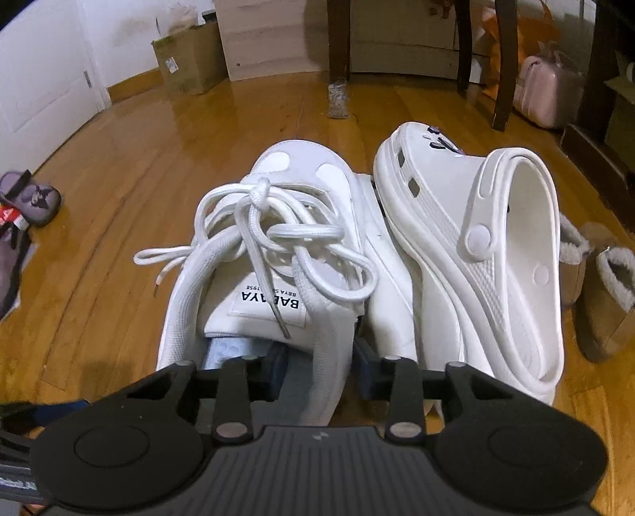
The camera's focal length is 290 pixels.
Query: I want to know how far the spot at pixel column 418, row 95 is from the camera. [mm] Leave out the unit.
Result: 726
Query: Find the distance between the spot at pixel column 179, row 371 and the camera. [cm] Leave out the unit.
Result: 8
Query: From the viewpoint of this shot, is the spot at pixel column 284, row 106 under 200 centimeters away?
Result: yes
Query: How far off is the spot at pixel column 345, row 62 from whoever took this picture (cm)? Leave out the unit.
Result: 51
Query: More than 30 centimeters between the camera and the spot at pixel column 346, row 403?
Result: no
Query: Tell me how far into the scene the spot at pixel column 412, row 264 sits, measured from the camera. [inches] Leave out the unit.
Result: 9
